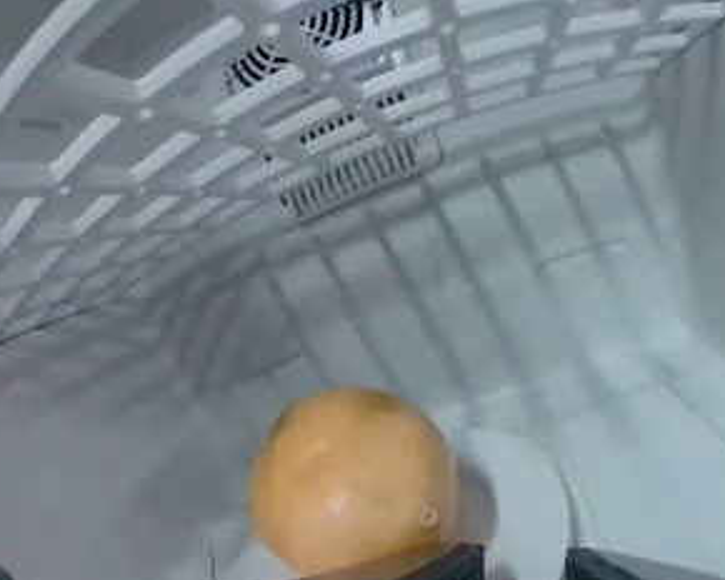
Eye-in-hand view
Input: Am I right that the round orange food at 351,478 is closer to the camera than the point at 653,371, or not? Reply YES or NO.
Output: YES
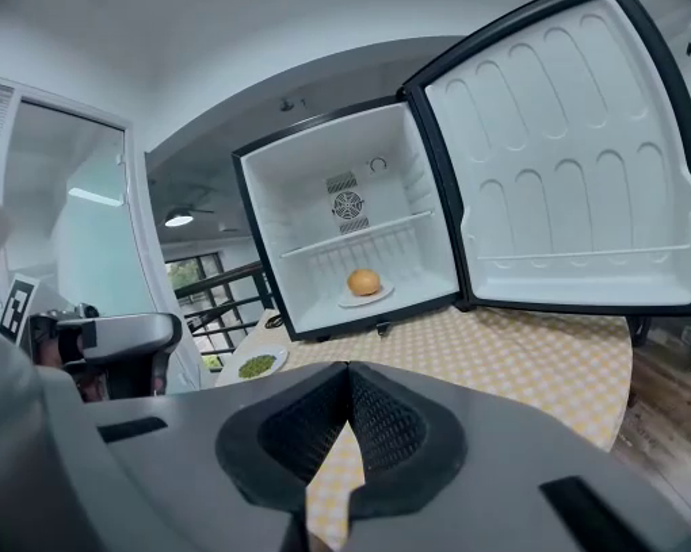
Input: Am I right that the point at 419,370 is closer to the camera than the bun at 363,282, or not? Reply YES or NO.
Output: YES
